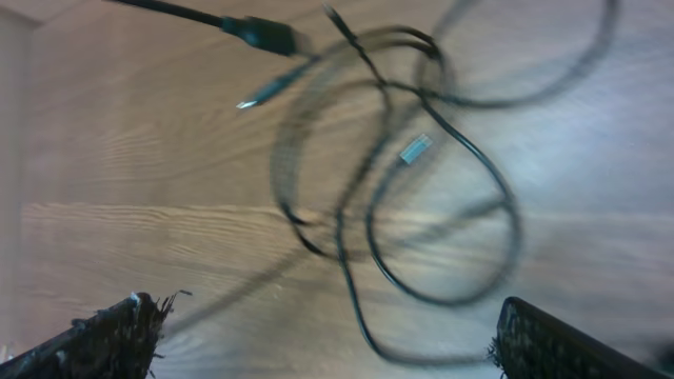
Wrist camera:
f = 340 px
Input: Camera-to-spot at pixel (181, 30) range, in meters? Leave out the unit.
Output: 0.472
Input: Taking depth into account, what's the distance between the spot at pixel (561, 342) and the spot at pixel (489, 231), in meters? Leave out the unit.
Output: 0.208
Input: Farther one, the spot at pixel (489, 231) or the spot at pixel (561, 342)?
Output: spot at pixel (489, 231)
Input: Tell me which of the spot at pixel (205, 116) and the spot at pixel (605, 193) is more distant from the lens.
Output: spot at pixel (205, 116)
Input: What distance separates the spot at pixel (321, 221) from the camera, in meters? Leave out the unit.
Output: 0.341
Input: What's the camera depth reading for the spot at pixel (209, 295), in meters? Leave out the unit.
Output: 0.417
